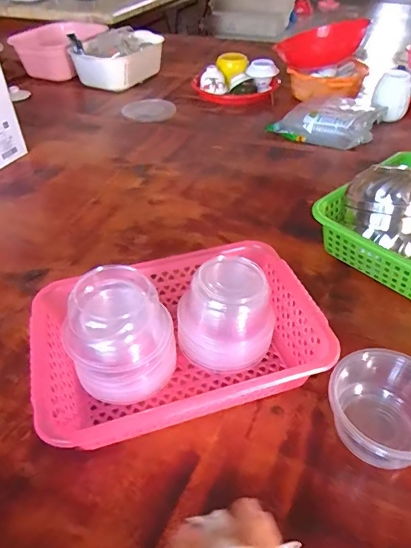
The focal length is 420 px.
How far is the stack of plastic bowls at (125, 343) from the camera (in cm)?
46.8
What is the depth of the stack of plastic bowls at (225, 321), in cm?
49.9
